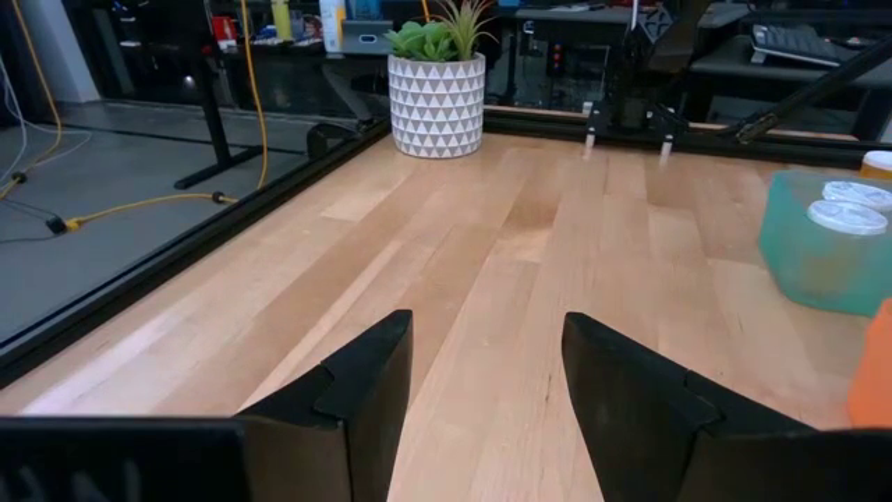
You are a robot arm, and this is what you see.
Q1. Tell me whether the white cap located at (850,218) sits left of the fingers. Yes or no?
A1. No.

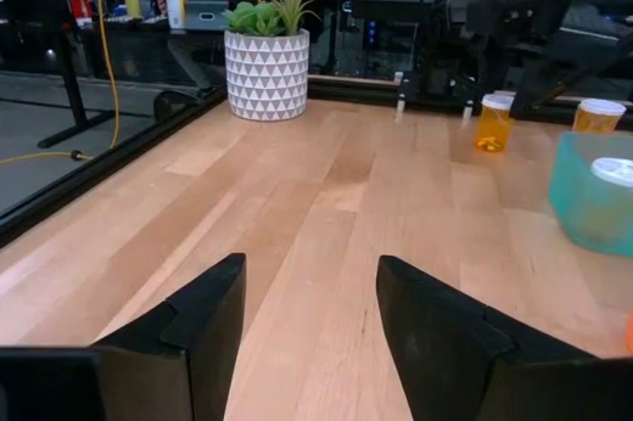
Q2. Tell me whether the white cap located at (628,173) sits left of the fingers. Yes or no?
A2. No.

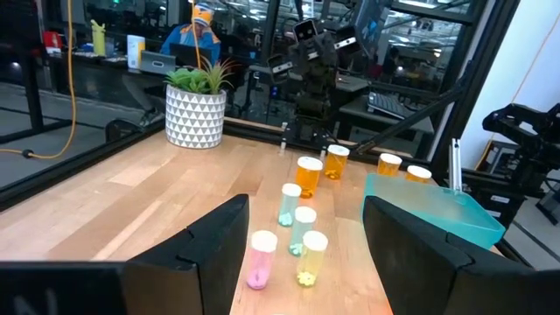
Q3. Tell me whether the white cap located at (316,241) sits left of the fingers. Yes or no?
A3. No.

